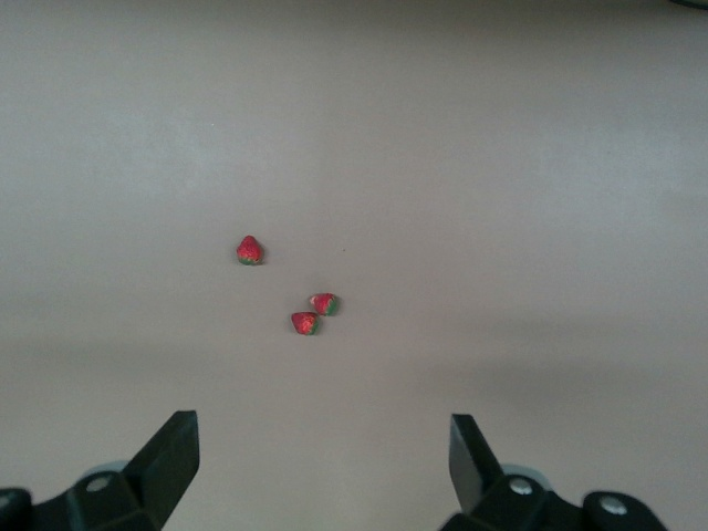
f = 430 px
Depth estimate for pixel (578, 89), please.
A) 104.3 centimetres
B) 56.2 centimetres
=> B
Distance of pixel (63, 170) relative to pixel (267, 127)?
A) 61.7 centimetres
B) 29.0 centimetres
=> B
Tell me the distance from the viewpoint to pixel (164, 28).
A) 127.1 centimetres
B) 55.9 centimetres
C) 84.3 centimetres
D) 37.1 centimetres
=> B
